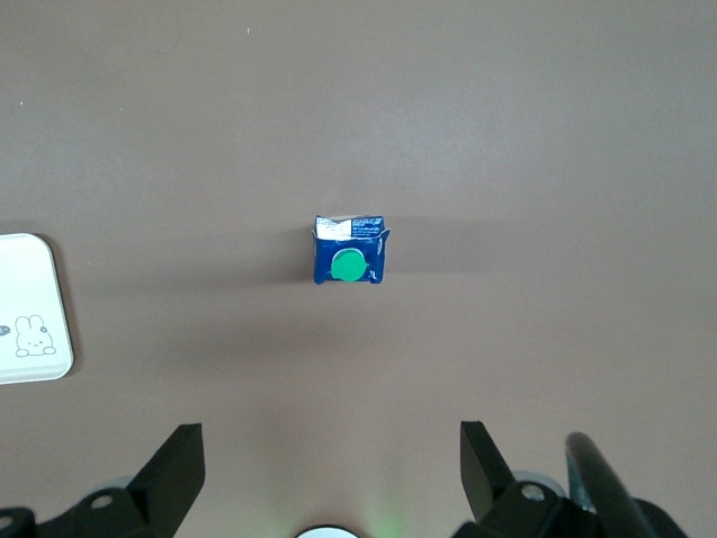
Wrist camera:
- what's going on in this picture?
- a robot gripper is over a plain greyish surface with a small carton in the middle and part of a white item with a bunny drawing on the left.
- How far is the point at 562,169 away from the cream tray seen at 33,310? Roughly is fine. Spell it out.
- seventy-nine centimetres
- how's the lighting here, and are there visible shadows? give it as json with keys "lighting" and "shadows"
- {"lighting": "soft and a bit dim", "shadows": true}
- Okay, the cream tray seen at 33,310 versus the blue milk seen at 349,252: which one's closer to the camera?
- the blue milk
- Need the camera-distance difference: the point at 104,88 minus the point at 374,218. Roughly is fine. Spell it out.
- sixteen centimetres
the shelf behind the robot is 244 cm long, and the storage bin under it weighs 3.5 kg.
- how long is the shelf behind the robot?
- the shelf is 244 cm long.
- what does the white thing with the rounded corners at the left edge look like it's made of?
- probably smooth plastic
